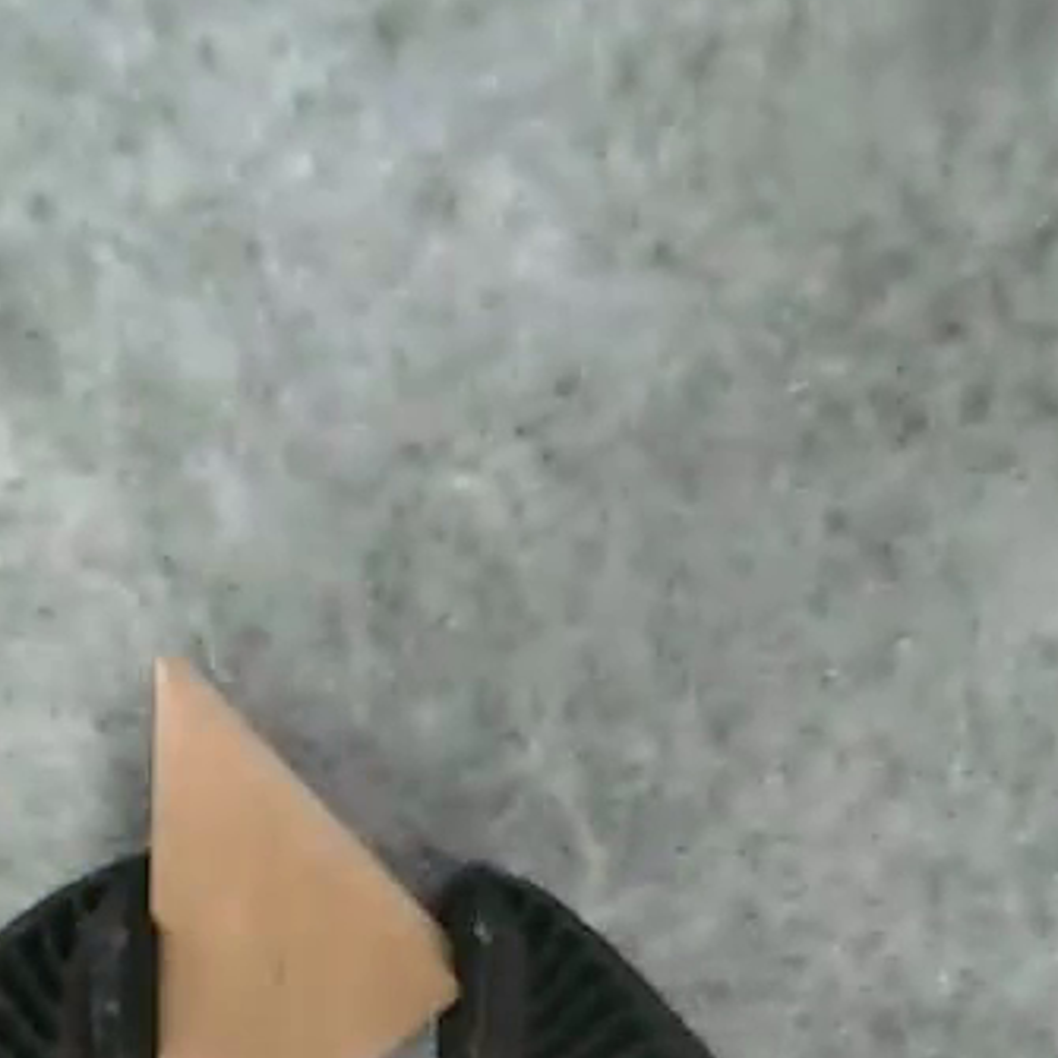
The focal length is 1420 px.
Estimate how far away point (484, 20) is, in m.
0.10
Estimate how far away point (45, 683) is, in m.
0.11
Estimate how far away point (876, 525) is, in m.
0.11
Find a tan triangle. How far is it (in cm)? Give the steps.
Position in the image: (301, 964)
Opposite edges: (161, 942), (439, 949)
Size in the image = sqrt((439 - 161)^2 + (949 - 942)^2) = 278 px
Actual size ≈ 2.2 cm
Distance from the camera = focal length * actual size / size in the image = 1420 * 2.2 / 278 = 11.2 cm
